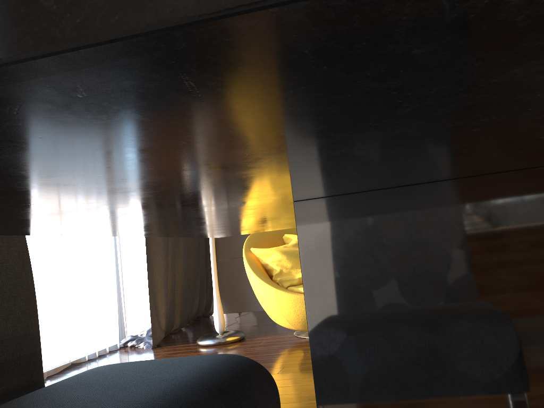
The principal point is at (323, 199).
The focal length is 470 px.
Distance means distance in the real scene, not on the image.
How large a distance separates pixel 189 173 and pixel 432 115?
18 cm

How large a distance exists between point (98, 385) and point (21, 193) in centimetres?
50

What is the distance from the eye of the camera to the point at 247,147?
0.28 metres

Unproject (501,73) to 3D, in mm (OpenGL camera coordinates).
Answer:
(77, 54, -202)

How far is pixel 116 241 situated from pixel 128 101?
15.1ft

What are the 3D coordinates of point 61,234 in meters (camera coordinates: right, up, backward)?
(-0.37, -0.05, -0.66)

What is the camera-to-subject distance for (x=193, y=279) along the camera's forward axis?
5.31m

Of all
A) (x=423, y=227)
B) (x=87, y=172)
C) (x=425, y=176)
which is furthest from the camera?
(x=423, y=227)

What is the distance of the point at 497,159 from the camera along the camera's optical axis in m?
0.44

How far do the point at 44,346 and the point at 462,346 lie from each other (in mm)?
3590

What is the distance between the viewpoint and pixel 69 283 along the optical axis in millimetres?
3648

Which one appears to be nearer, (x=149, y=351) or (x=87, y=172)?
(x=87, y=172)

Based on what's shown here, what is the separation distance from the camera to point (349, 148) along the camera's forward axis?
0.32m

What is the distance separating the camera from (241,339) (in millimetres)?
3894

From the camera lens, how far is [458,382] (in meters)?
0.54

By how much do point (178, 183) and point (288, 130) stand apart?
6.1 inches

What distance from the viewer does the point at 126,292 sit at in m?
4.43

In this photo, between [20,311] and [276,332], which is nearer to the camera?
[20,311]

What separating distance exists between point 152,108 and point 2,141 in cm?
8

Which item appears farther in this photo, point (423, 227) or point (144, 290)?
point (144, 290)

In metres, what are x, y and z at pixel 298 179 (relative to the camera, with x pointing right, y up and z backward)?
(-0.02, 0.02, -0.43)

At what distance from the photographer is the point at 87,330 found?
3809 mm

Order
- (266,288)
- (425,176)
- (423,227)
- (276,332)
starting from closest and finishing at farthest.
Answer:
(425,176)
(423,227)
(266,288)
(276,332)
